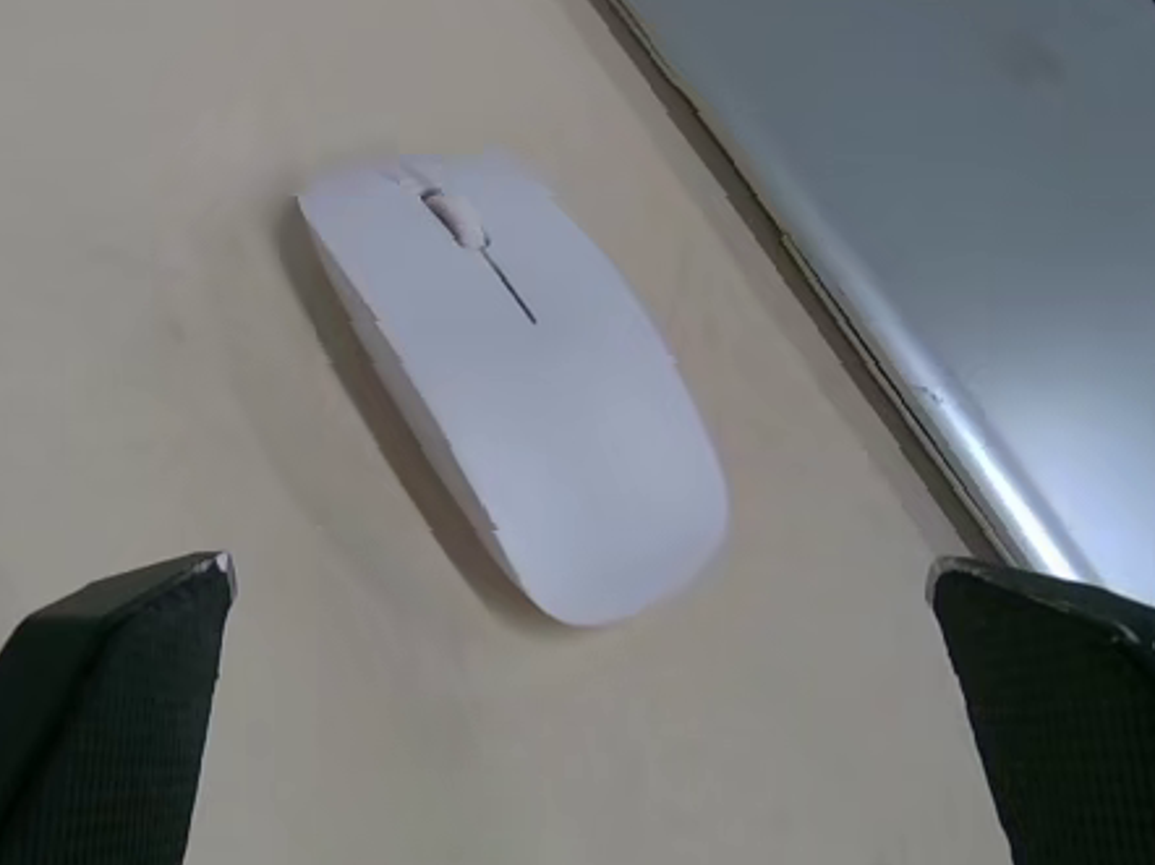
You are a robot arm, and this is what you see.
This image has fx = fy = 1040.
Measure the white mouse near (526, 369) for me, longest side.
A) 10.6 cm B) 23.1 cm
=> A
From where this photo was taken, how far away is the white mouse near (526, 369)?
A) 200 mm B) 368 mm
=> A
